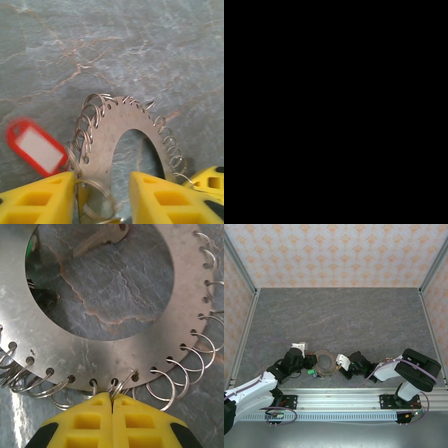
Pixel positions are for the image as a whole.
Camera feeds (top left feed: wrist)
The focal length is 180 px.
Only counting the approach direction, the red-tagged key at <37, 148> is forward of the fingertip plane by 2.7 cm.
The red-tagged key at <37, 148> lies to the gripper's left.
